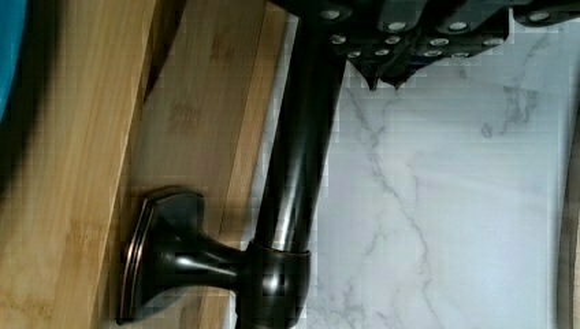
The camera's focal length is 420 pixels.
distance from camera to the dark handle at pixel (294, 170): 132 millimeters.
far object point (304, 145) vs point (393, 299): Point (393, 299).
closer to camera (point (376, 263) vs point (63, 107)): Point (63, 107).
point (554, 80) depth: 200 millimeters.
camera range to point (130, 61): 122 millimeters.
point-to-point distance the dark handle at pixel (294, 170)–point (304, 145): 8 millimeters.
direct distance point (287, 206)–point (130, 61): 63 millimeters.
depth to point (287, 206): 132 millimeters.
